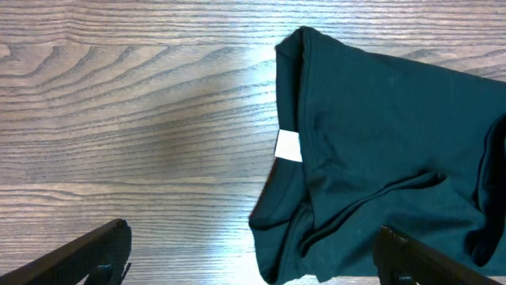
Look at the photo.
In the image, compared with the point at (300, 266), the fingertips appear higher.
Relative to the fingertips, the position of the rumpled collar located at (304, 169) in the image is higher.
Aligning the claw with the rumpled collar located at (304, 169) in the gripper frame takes 4.9 centimetres to the right and 5.8 centimetres down.
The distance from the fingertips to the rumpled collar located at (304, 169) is 15.8 centimetres.
